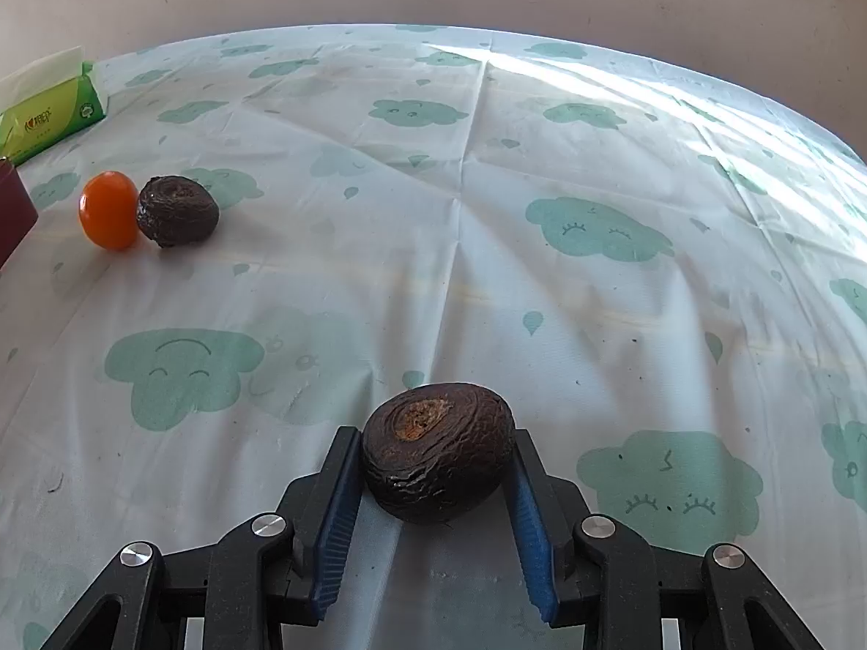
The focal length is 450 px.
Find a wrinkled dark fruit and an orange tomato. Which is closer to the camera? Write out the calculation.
Wrinkled dark fruit: at (438, 447), depth: about 10.0 cm
Orange tomato: at (108, 199), depth: about 16.6 cm
Comparison: 10.0 < 16.6
Closer to the camera: wrinkled dark fruit
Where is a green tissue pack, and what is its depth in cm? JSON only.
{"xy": [72, 107], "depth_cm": 28.6}
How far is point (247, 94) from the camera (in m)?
0.309
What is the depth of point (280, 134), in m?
0.256
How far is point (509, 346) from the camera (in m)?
0.152
